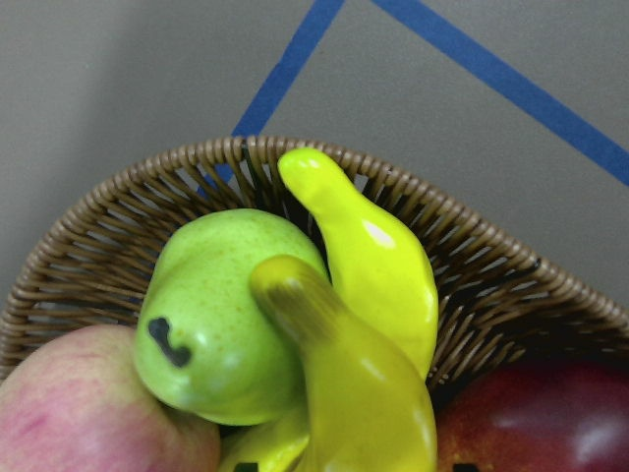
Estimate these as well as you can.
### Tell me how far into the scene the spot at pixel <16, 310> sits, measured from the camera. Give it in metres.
0.175 m.

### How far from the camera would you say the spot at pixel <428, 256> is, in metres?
0.172 m.

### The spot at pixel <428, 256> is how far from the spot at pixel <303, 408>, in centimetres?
7.3 cm.

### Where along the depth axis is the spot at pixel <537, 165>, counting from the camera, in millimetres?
181 mm.

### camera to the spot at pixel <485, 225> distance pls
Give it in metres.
0.145 m.

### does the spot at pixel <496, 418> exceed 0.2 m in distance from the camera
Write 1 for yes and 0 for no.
0

